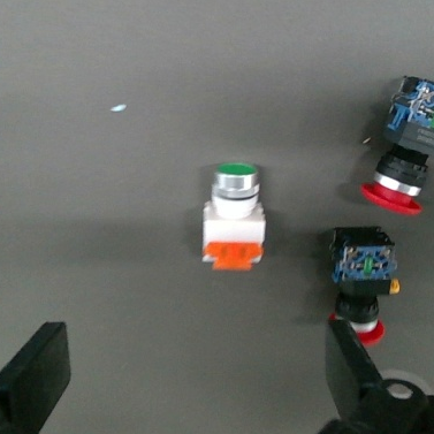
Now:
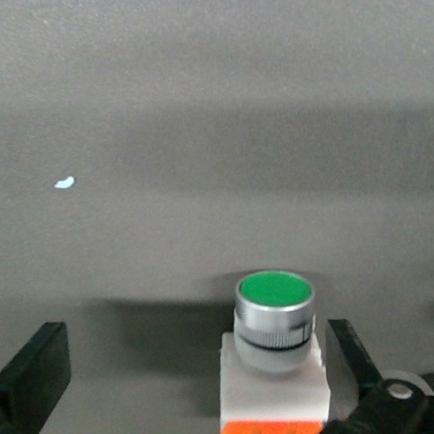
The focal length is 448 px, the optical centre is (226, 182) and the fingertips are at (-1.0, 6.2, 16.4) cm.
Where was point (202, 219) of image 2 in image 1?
[196, 131]
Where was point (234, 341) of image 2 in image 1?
[213, 202]
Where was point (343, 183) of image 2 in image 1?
[276, 112]
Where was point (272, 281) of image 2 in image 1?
[235, 165]
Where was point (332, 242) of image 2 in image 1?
[269, 147]
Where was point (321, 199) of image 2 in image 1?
[264, 122]
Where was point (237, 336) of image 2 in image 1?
[214, 195]
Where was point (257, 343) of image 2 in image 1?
[225, 196]
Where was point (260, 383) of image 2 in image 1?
[226, 220]
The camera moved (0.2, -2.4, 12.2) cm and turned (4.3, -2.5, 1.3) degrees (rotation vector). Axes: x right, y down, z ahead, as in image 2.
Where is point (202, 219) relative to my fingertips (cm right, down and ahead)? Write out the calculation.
In image 1: (196, 131)
Lens distortion: small
Corrected for the turn = (196, 131) rotated by (-4.3, 2.5, -1.3) degrees = (215, 165)
Disparity in y = 165 - 219 = -54 px
Pixels from centre = 165 - 182 = -17 px
Depth = (focal length * move down - pixels from centre * move ahead) / disparity = (448 * (-2.4) - (-17) * 12.2) / (-54) = (-1075.2 - (-207.4)) / (-54) = -867.8 / (-54) = 16.1 cm
Right of the camera = (x - centre x) * depth / focal length = (202 - 226) * 16.1 / 448 = -0.9 cm
Down from the camera = (y - centre y) * depth / focal length = (219 - 182) * 16.1 / 448 = 1.3 cm
From the fingertips = (right, down, depth) - fingertips = (-0.9, 1.3, 16.1) - (-1.0, 6.2, 16.4) = (0.1, -4.9, -0.3) cm
Between the fingers? no
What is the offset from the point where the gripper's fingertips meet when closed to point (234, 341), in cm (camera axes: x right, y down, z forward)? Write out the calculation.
In image 1: (213, 202)
Lens distortion: small
Corrected for the turn = (213, 202) rotated by (-4.3, 2.5, -1.3) degrees = (233, 236)
Disparity in y = 236 - 341 = -105 px
Pixels from centre = 236 - 182 = 54 px
Depth = (focal length * move down - pixels from centre * move ahead) / disparity = (448 * (-2.4) - 54 * 12.2) / (-105) = (-1075.2 - 658.8) / (-105) = -1734 / (-105) = 16.5 cm
Right of the camera = (x - centre x) * depth / focal length = (234 - 226) * 16.5 / 448 = 0.3 cm
Down from the camera = (y - centre y) * depth / focal length = (341 - 182) * 16.5 / 448 = 5.9 cm
From the fingertips = (right, down, depth) - fingertips = (0.3, 5.9, 16.5) - (-1.0, 6.2, 16.4) = (1.3, -0.3, 0.1) cm
Between the fingers? yes
